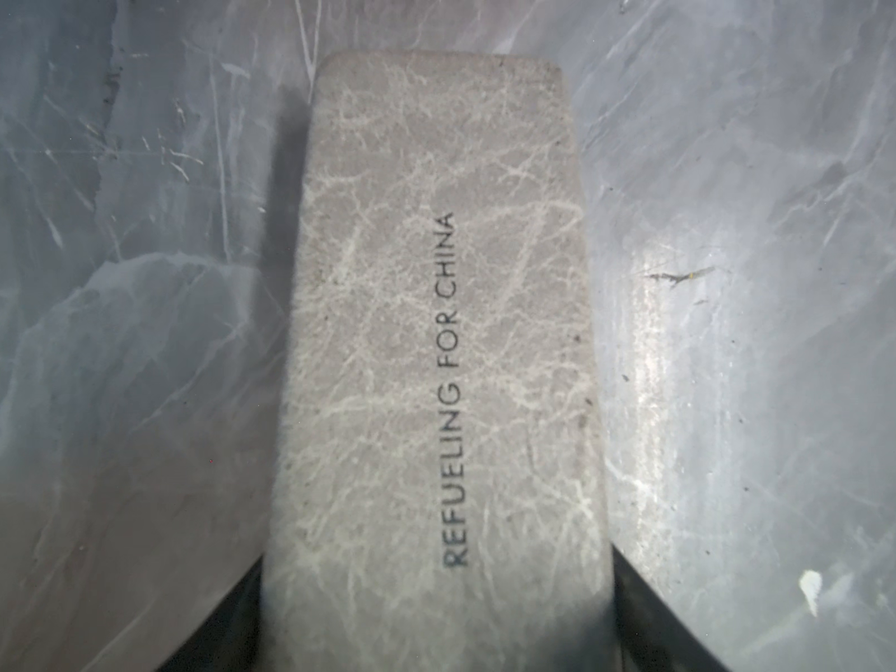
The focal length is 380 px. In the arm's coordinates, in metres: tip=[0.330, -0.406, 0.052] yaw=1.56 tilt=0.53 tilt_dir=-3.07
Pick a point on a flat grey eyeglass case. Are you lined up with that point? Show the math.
Flat grey eyeglass case: pixel (442, 325)
Spot straight below the gripper: (444, 543)
Gap right in the image ≈ 0.000 m
Gap up in the image ≈ 0.050 m
Image right, in the arm's axes = (cos(yaw), sin(yaw)) = (cos(1.56), sin(1.56)) = (0.011, 1.000)
Image up, in the arm's axes = (-sin(yaw), cos(yaw)) = (-1.000, 0.011)
Move = gap right · image right + gap up · image up = 0.000 · (0.011, 1.000) + 0.050 · (-1.000, 0.011) = (-0.050, 0.001) m
Target = tip + move = (0.330, -0.406) + (-0.050, 0.001) = (0.280, -0.405) m
Distance to move = √((-0.050)² + 0.001²) = 0.050 m
Lined up (within 0.02 m)? 0.050 ≥ 0.02, so no
